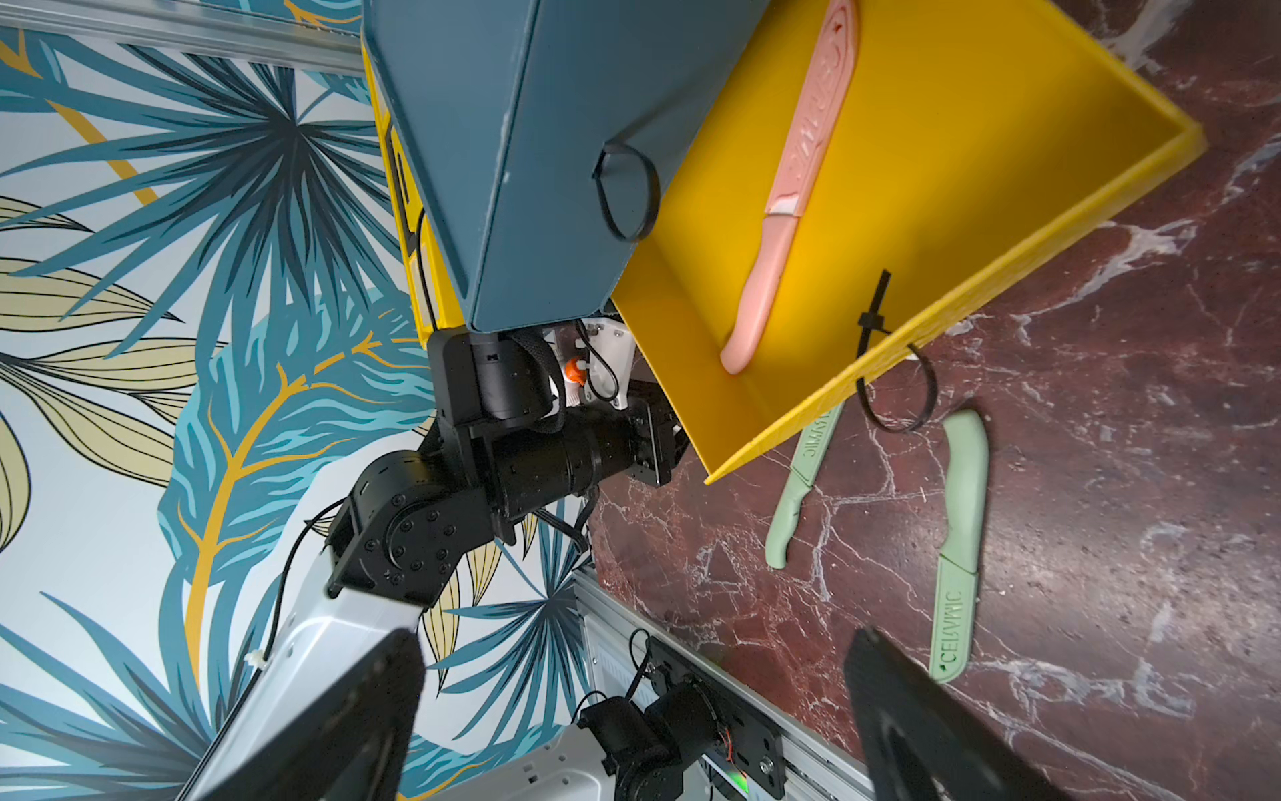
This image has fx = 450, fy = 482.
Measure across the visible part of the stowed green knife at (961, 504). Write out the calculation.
Real size ≈ 16.2 cm
Opposite edges: (952, 678), (967, 409)
Size in pixels = √((967 - 952)² + (678 - 409)²) = 269 px
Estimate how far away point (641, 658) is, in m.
0.603
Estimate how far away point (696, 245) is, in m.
0.277
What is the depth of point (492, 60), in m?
0.145
